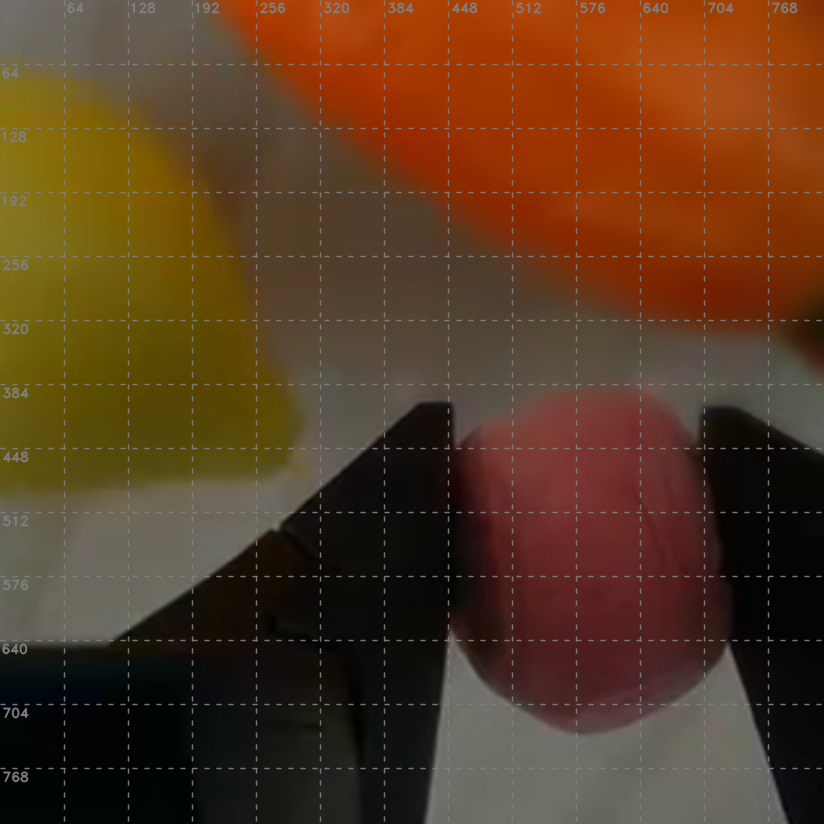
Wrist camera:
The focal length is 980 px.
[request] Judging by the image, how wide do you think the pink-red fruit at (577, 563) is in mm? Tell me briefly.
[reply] Roughly 24mm.
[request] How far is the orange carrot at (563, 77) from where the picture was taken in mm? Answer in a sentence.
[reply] I'd say 78mm.
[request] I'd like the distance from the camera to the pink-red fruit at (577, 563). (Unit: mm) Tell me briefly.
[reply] 88mm.
